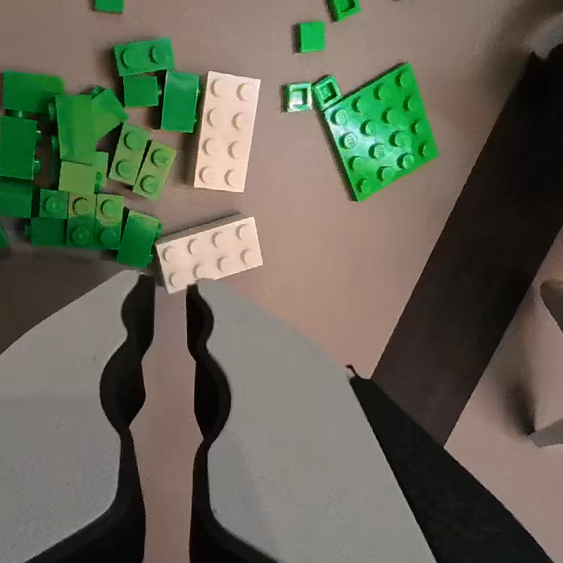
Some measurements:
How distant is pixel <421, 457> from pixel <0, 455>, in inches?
About 2.3 in.
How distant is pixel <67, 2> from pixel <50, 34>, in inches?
About 0.4 in.
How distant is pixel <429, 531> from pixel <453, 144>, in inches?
About 6.5 in.
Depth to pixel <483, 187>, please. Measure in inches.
About 8.8 in.
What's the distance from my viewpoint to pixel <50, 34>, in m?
About 0.151 m.
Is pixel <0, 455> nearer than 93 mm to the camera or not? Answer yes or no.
Yes.
